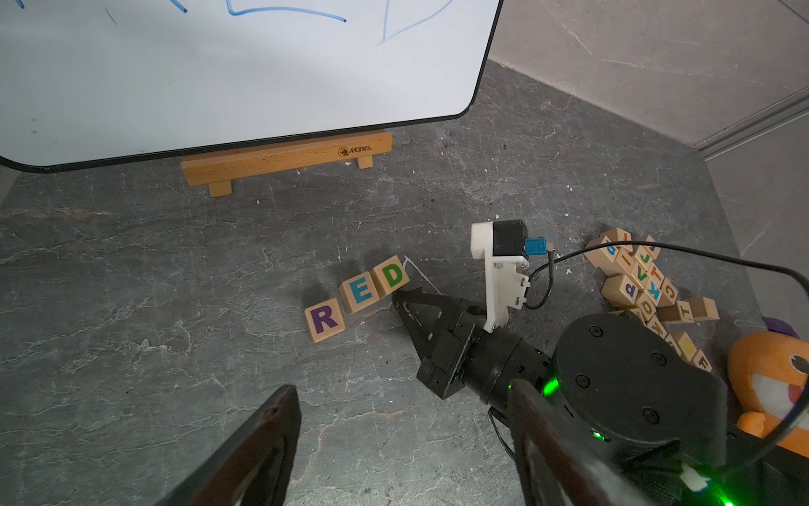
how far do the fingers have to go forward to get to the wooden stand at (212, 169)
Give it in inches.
7 inches.
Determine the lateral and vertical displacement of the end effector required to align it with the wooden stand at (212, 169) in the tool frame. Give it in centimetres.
16 centimetres left, then 3 centimetres up.
